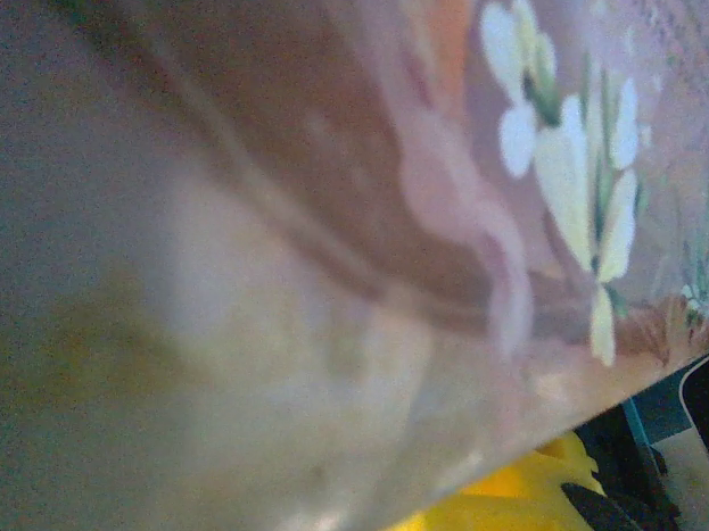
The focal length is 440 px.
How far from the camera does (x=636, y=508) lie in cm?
11.8

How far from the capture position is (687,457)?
0.123 m

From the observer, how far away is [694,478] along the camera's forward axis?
0.123 meters

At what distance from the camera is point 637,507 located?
118 mm

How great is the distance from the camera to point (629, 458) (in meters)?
0.128

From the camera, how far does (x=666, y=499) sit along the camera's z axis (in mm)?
125

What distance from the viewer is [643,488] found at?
126 mm
